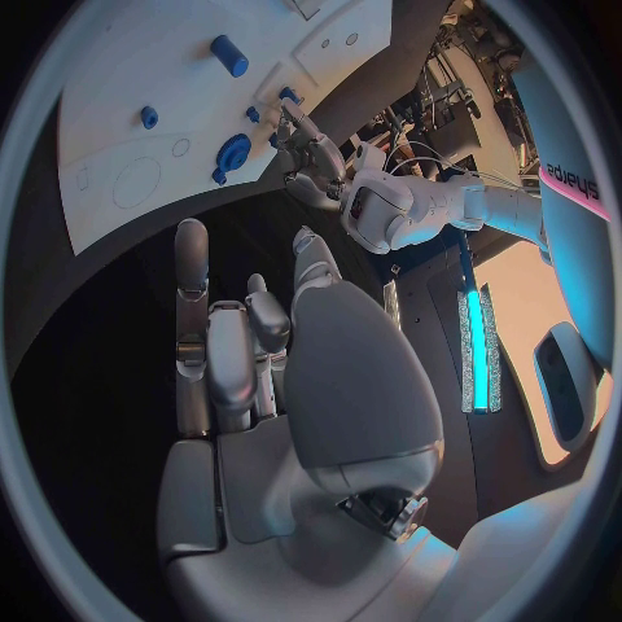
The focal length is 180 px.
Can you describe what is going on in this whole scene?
A grey robotic hand fills the foreground, seen through a round fisheye view. Beyond it, another robotic hand on a white arm reaches toward blue parts on a white surface. A glowing cyan light strip and a jumble of cables and equipment are visible on the right.
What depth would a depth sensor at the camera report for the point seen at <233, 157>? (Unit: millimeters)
221 mm
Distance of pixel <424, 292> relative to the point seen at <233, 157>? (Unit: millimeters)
2319 mm
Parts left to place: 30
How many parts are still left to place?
There are 30 parts left to place.
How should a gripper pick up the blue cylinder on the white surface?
Grip it gently around its sides.
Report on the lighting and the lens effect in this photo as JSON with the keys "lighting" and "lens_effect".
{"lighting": "uneven, with a bright white surface, deep shadows and a cyan glow on the right", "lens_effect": "strong fisheye distortion with a dark circular border"}
